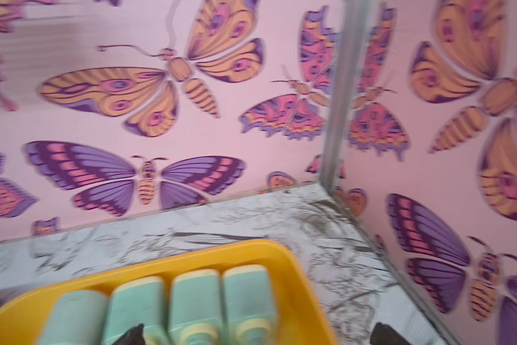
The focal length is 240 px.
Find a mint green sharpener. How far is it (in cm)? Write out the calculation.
Position in the image: (246, 282)
Edges: (227, 328), (277, 323)
Size in the image = sqrt((277 - 227)^2 + (328 - 323)^2) = 50 px
Real size: about 5.2 cm
Depth = focal length * real size / size in the image = 240 * 5.2 / 50 = 25.0 cm
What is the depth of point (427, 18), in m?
0.30
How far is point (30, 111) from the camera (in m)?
0.37
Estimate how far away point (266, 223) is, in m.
0.46
